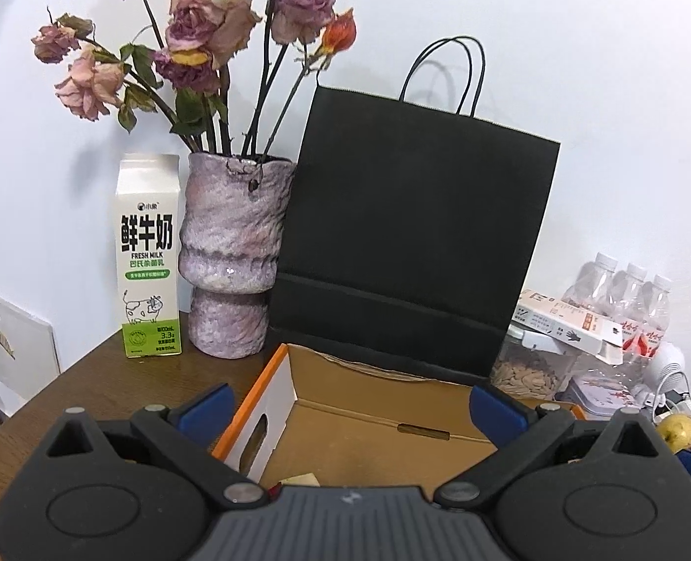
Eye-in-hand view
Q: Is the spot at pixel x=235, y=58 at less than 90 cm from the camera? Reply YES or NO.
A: YES.
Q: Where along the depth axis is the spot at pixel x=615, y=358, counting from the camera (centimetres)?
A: Looks like 31.9 cm.
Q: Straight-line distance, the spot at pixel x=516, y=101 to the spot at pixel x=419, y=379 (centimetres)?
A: Close to 36.2 cm.
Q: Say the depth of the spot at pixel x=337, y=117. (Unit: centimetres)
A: Close to 34.1 cm.
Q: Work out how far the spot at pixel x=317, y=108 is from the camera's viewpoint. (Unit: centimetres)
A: Approximately 34.1 cm.
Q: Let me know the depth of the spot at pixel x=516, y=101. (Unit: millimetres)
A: It's about 397 mm away.
